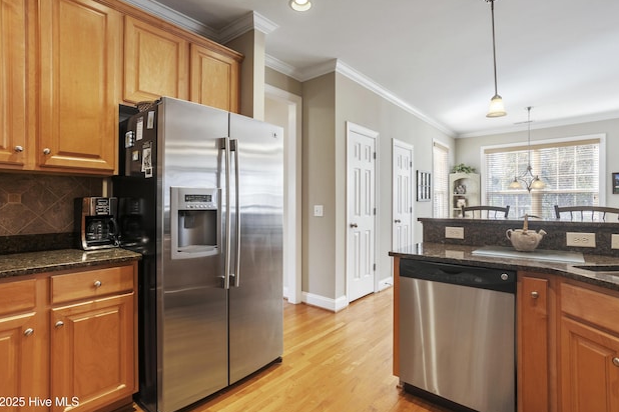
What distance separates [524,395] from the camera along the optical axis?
154 cm

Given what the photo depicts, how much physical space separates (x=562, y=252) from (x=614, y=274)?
0.37 metres

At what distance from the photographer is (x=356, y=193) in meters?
3.74

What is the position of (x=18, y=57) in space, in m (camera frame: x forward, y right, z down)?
(1.59, -1.47, -0.75)

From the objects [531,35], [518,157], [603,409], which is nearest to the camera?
[603,409]

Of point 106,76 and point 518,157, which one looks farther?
point 518,157

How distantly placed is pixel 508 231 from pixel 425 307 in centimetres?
74

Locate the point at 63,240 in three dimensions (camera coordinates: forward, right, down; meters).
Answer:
(2.01, -1.57, 0.22)

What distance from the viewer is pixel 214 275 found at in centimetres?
187

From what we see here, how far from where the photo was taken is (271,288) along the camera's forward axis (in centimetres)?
222

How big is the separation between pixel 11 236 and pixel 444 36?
365 cm

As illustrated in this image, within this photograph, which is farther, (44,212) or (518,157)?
(518,157)

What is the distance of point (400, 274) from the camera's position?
6.30ft

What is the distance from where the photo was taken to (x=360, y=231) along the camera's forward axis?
12.5 ft

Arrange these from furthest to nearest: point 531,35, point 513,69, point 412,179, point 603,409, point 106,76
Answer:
point 412,179
point 513,69
point 531,35
point 106,76
point 603,409

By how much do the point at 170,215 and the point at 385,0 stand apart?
86.9 inches

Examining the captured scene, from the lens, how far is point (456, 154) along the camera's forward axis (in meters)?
7.29

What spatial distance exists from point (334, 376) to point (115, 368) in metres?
1.33

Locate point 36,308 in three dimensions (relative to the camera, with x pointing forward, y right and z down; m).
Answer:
(1.45, -1.26, 0.47)

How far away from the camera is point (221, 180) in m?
1.90

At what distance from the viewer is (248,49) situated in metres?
2.64

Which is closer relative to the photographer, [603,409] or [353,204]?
[603,409]

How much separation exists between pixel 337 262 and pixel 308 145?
4.49 ft
